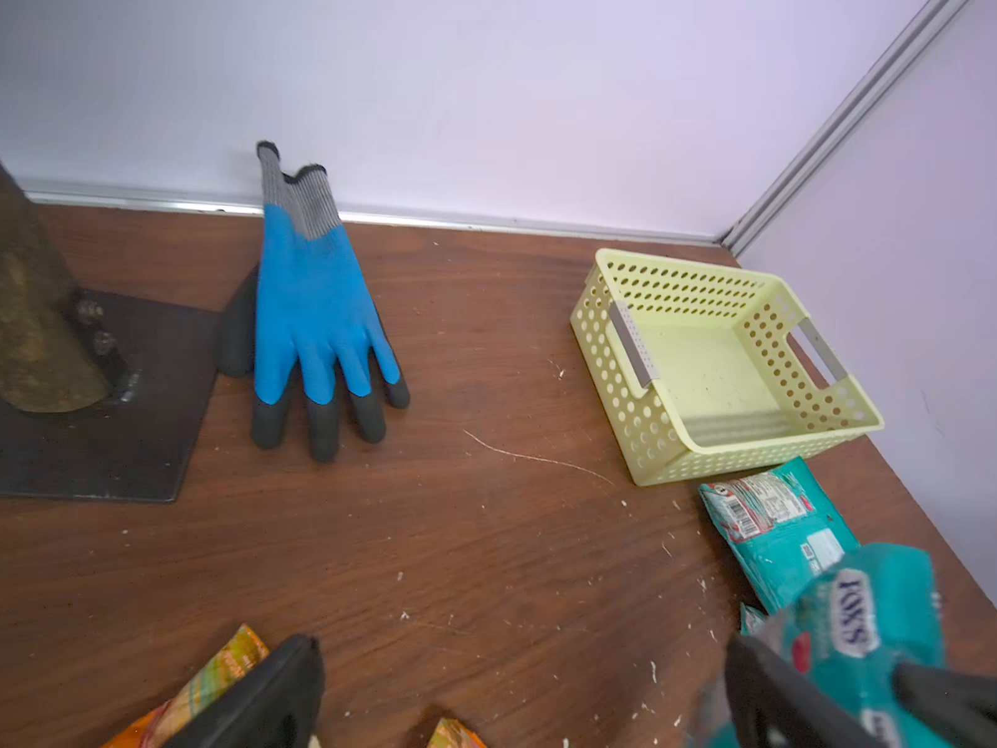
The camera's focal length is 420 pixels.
which way from the jaws is the pale yellow basket at (644, 414) in the image, right or left?
right
In the wrist camera image, does the teal candy packet need to be moved right or left to be at the dark plate at (48, 440)?
left
Horizontally speaking, would a leftward step take the gripper toward the blue glove? (Y/N)
Y
If the robot picked up the teal candy packet and carried it to the blue glove, would that object end up farther from the camera or closer to it than where it started?
farther
Suppose the gripper extends 20 inches forward. Do the fingertips end up beyond the point level with the pale yellow basket at (644, 414)? (Y/N)
Y
With the pale yellow basket at (644, 414) as the fixed target, is the teal candy packet moved down or up in the image?
up
With the pale yellow basket at (644, 414) as the destination, does the dark plate at (48, 440) travel closer to the camera or farther from the camera?
farther
The direction from the blue glove to the dark plate at (48, 440) in the image: down or up?
down
